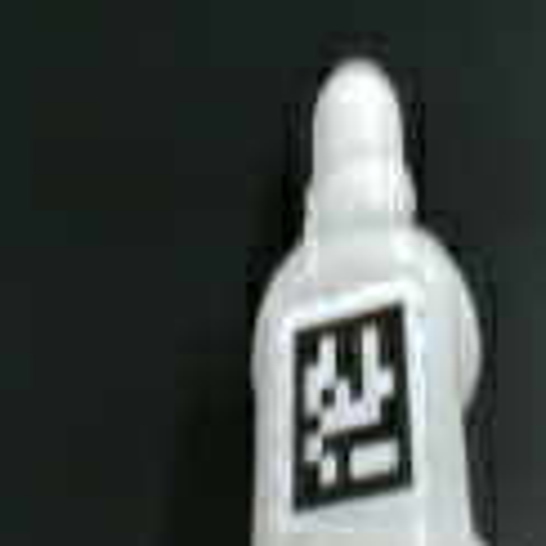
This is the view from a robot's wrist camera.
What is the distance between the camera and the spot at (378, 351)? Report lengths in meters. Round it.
0.12 m
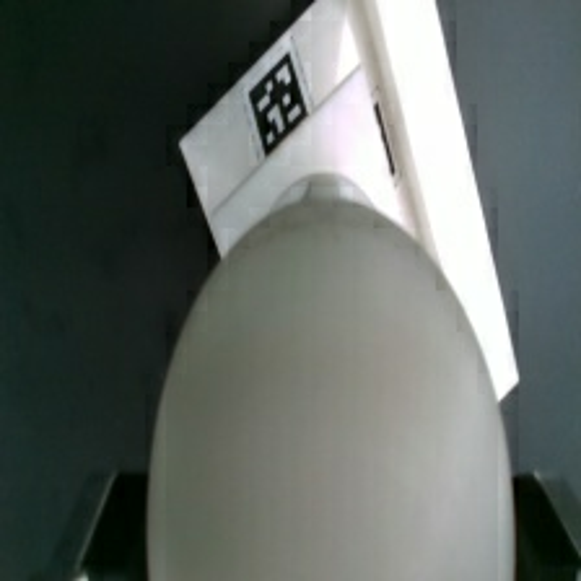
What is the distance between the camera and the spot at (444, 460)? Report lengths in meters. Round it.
0.07 m
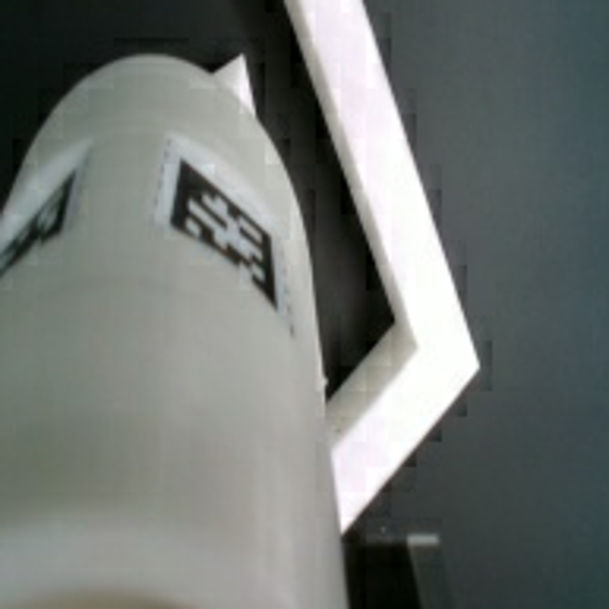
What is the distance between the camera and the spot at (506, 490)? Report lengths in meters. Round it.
0.25 m
